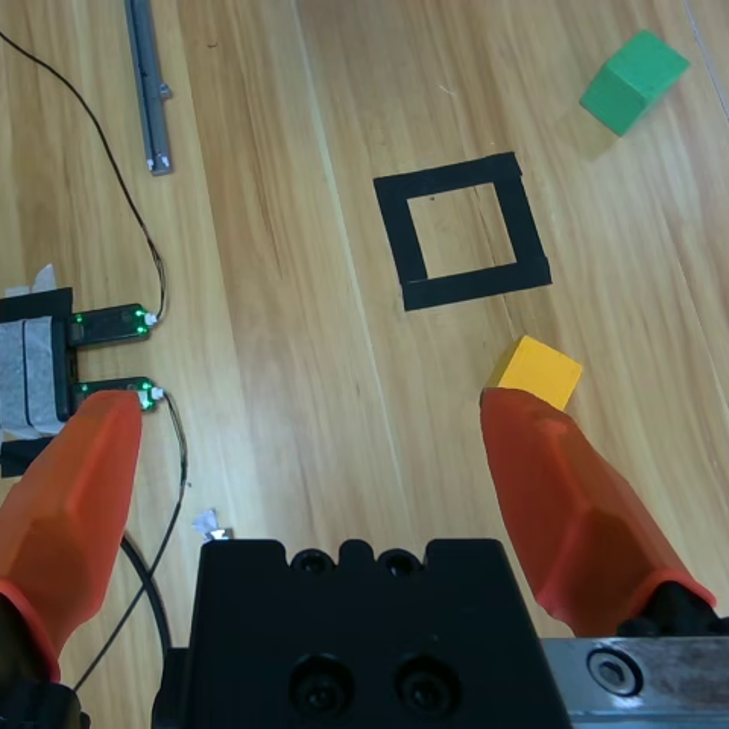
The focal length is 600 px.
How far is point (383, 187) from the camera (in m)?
0.426
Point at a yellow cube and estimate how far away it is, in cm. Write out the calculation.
Location: (539, 372)
Edge pixels: (504, 358), (573, 391)
Span in the image = √((573 − 504)² + (391 − 358)²) = 76 px
True span ≈ 4.4 cm
Depth = focal length × true span ÷ span in the image = 600 × 4.4 ÷ 76 = 34.7 cm
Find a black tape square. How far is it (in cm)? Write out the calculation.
Location: (459, 178)
Edge pixels: (390, 246), (532, 218)
Span in the image = √((532 − 390)² + (246 − 218)²) = 145 px
True span ≈ 10.1 cm
Depth = focal length × true span ÷ span in the image = 600 × 10.1 ÷ 145 = 41.8 cm
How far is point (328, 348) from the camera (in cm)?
40.6
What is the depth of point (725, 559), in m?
0.364
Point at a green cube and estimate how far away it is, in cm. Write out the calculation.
Location: (632, 84)
Edge pixels: (608, 61), (657, 102)
Span in the image = √((657 − 608)² + (102 − 61)²) = 64 px
True span ≈ 4.2 cm
Depth = focal length × true span ÷ span in the image = 600 × 4.2 ÷ 64 = 39.4 cm
